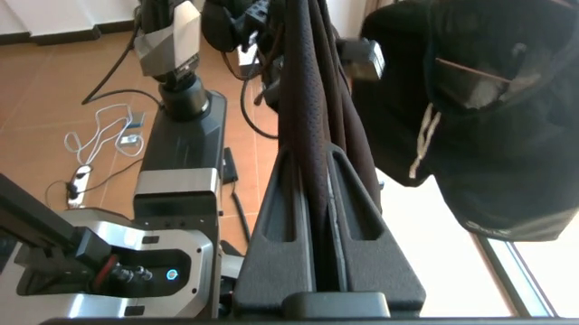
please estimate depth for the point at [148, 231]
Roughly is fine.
48 cm.

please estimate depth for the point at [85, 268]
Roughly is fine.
36 cm.

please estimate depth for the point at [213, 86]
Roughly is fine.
199 cm.

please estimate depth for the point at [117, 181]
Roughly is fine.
159 cm.

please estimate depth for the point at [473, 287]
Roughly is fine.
115 cm.

